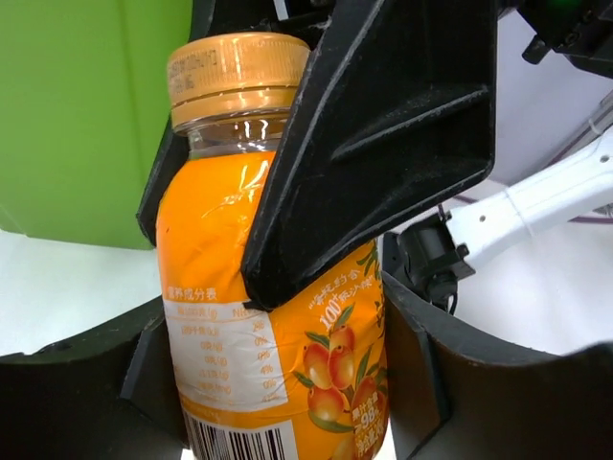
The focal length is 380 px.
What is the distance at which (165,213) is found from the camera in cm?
9.2

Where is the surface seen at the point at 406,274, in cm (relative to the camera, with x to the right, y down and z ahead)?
(12.1, 4.8, 46.4)

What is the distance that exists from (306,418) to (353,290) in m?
0.03

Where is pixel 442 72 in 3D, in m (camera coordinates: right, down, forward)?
(0.037, -0.045, 0.102)

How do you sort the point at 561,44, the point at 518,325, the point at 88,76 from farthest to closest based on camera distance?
the point at 518,325 > the point at 88,76 > the point at 561,44

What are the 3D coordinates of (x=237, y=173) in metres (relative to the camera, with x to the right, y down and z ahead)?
(-0.017, -0.014, 0.086)

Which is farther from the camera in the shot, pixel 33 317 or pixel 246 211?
pixel 33 317

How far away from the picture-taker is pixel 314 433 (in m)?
0.09

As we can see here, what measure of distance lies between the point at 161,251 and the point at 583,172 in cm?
40.6

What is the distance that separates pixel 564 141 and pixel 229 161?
0.83 metres

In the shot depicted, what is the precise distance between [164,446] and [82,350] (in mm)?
41

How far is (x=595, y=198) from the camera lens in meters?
0.35

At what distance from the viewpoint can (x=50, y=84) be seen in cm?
27.3

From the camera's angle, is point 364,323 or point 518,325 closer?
point 364,323

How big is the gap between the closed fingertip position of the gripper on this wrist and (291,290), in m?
0.06

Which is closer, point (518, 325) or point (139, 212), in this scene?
point (139, 212)

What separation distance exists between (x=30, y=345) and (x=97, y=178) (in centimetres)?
19.3

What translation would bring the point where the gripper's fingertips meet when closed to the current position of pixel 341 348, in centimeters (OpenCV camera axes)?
(1.4, 1.2, -5.5)

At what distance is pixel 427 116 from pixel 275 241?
5.2cm

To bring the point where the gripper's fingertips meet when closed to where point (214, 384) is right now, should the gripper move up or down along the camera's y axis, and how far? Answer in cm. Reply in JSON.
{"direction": "down", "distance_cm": 1.9}

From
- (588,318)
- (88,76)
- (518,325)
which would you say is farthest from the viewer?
(588,318)

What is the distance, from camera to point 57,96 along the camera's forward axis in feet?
0.92

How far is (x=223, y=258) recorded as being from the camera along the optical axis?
8.3 cm

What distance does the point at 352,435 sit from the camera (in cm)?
9.6

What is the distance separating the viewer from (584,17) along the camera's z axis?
156 millimetres

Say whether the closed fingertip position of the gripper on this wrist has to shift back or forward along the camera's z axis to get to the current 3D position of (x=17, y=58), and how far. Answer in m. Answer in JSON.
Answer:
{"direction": "forward", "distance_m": 0.106}

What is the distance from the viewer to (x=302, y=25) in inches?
5.31
